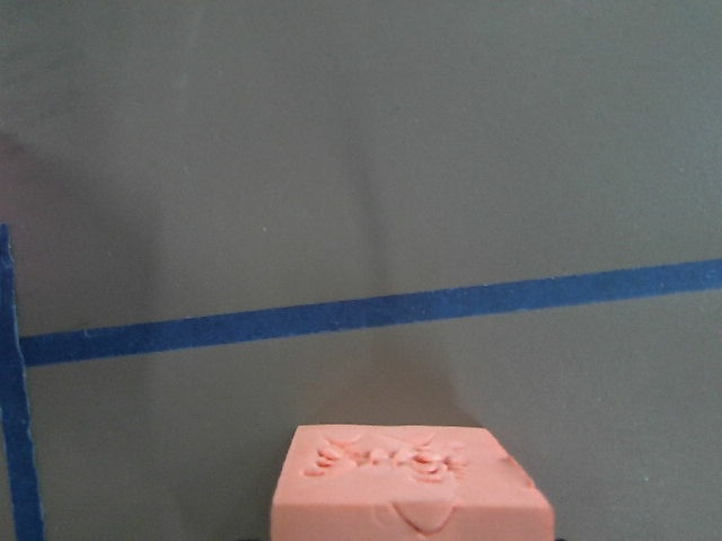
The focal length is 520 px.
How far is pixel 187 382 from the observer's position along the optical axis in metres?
0.17

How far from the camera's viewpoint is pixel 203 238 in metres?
0.17

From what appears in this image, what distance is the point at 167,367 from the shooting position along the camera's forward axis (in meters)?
0.17

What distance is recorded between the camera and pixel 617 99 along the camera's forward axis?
0.17 metres

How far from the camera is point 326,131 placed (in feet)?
0.56

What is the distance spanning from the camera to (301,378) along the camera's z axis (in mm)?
170

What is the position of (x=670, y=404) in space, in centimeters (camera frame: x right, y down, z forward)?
(10.2, 4.3, 17.3)

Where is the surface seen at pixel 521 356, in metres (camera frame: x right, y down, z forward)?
(0.052, 0.027, 0.172)

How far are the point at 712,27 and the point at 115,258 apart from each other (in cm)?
21.1

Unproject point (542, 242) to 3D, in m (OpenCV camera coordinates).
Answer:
(0.059, -0.010, 0.172)

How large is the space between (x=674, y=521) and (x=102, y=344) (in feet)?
0.65

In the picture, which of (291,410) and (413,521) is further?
(291,410)

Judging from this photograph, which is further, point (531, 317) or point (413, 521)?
point (531, 317)

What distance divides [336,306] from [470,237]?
49 mm

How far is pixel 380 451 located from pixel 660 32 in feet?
0.53

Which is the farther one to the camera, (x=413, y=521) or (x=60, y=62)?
(x=60, y=62)

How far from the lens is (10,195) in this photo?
0.17 meters

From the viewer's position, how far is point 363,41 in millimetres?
170

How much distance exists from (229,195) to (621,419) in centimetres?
14.8

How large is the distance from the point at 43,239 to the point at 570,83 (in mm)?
178

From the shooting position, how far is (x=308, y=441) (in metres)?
0.15
